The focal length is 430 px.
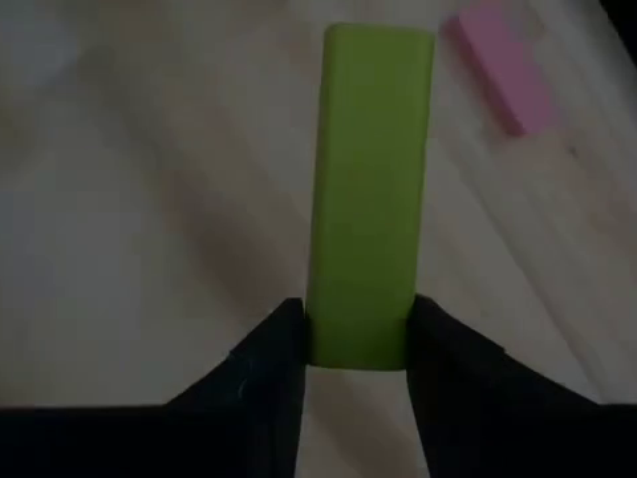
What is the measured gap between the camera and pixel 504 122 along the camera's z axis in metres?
0.237

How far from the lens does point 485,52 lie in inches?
8.88

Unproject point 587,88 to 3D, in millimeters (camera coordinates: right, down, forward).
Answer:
(154, -86, 247)

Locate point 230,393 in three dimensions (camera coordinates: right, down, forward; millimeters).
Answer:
(-12, 22, 61)

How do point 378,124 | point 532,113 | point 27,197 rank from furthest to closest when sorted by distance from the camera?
point 532,113
point 27,197
point 378,124

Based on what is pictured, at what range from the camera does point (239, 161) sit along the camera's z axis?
216 mm

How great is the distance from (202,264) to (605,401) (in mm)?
243

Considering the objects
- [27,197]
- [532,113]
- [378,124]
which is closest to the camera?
[378,124]

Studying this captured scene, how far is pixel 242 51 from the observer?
216mm

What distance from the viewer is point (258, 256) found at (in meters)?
0.218

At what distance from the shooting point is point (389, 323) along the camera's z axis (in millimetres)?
99

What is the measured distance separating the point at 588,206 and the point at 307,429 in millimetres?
201

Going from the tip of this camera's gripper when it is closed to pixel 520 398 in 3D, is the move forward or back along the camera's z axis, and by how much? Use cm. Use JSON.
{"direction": "back", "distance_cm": 4.9}

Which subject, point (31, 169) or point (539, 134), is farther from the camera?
point (539, 134)

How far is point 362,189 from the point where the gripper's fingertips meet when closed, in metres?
0.032

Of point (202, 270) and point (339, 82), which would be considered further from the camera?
point (202, 270)

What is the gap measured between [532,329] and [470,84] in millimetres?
141

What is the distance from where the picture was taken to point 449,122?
9.19 inches

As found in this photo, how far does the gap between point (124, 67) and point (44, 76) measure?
36mm

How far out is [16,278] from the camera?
0.657 feet

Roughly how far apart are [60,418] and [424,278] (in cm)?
21.2

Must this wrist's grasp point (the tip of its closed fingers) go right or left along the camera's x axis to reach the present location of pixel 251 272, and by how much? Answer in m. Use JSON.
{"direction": "left", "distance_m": 0.043}

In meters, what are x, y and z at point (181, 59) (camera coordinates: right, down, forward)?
(-0.067, -0.088, 0.211)

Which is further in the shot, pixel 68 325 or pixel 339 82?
pixel 68 325

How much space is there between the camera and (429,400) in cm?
8.4

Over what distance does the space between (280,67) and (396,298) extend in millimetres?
161

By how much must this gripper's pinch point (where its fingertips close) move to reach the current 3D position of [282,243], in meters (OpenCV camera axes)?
(-0.028, -0.017, 0.111)
